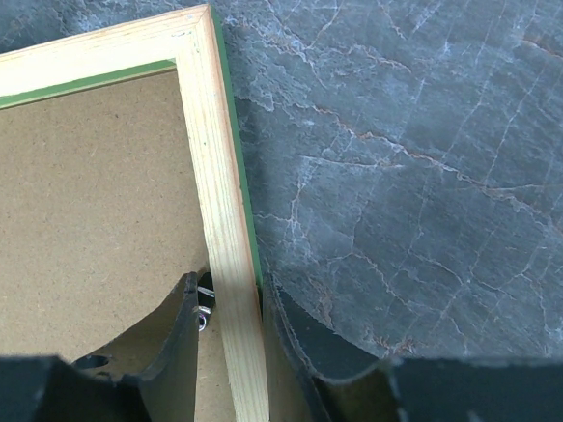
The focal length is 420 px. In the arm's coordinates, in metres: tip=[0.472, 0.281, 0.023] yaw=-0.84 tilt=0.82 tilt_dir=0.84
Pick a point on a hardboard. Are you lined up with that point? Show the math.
Hardboard: pixel (14, 245)
Spot straight below the gripper: (233, 281)
Offset right in the image: about -0.087 m
Offset up in the image: about 0.011 m
Image right, in the arm's axes = (cos(yaw), sin(yaw)) = (cos(-0.84), sin(-0.84)) = (0.667, -0.745)
Image up, in the arm's axes = (-sin(yaw), cos(yaw)) = (0.745, 0.667)
Move = offset right * image right + offset up * image up = -0.087 * (0.667, -0.745) + 0.011 * (0.745, 0.667) = (-0.050, 0.072) m
Goal = tip + move = (0.472, 0.281) + (-0.050, 0.072) = (0.422, 0.353) m
Length of the move = sqrt((-0.050)^2 + 0.072^2) = 0.088 m
Lined up (within 0.02 m)? 0.088 >= 0.02, so no
